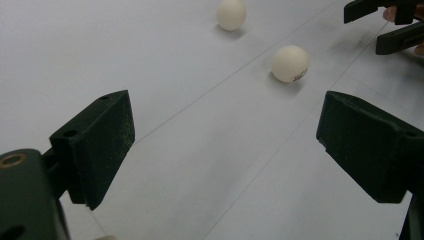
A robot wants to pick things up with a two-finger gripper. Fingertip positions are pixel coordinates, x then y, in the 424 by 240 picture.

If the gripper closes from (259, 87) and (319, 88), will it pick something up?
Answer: No

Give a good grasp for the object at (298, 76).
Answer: [[259, 59], [311, 88]]

